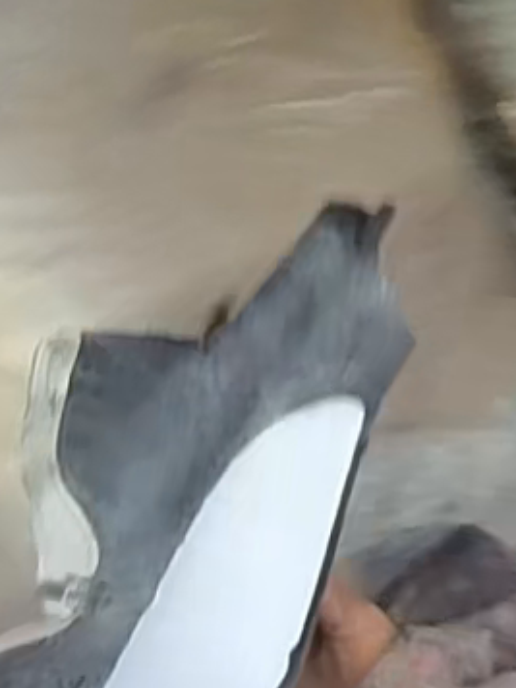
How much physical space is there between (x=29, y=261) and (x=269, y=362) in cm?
28.2

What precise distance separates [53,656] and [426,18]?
1.438 ft

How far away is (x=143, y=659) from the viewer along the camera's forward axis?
43.0cm

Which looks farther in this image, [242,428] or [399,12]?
[399,12]

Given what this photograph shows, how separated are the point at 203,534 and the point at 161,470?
41 mm

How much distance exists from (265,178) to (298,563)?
34.2 centimetres

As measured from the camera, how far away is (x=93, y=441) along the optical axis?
1.670ft

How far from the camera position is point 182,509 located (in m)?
0.47

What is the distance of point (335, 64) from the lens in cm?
70.8

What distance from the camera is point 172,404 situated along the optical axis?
491 mm

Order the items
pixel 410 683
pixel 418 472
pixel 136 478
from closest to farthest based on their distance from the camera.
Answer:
pixel 410 683 → pixel 136 478 → pixel 418 472

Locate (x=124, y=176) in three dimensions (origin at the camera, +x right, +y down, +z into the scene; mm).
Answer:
(-85, -105, 719)

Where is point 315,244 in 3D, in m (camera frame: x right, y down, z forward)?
(0.025, -0.042, 0.487)

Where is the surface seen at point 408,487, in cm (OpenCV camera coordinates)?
(9.2, 8.8, 67.7)

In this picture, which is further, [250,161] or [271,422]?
[250,161]

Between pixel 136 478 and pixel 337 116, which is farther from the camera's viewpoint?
pixel 337 116

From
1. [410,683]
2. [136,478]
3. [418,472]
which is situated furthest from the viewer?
[418,472]

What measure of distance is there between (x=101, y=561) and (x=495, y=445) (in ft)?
0.95

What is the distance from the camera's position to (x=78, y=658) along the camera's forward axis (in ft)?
1.47

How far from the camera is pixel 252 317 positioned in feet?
1.60

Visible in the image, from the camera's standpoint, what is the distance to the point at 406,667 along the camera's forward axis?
0.45 m

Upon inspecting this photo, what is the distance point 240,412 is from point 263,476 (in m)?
0.03

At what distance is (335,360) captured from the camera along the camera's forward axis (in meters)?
0.46
